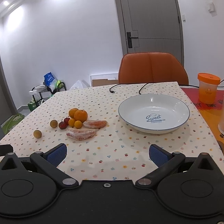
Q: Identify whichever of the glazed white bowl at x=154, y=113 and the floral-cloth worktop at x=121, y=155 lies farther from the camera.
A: the glazed white bowl
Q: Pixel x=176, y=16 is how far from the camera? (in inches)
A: about 49.4 in
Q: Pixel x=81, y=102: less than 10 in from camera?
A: no
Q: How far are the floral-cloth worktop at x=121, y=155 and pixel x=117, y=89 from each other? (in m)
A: about 0.413 m
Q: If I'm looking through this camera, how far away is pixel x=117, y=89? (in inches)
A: about 24.7 in
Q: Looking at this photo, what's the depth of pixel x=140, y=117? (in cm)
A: about 37.8 cm
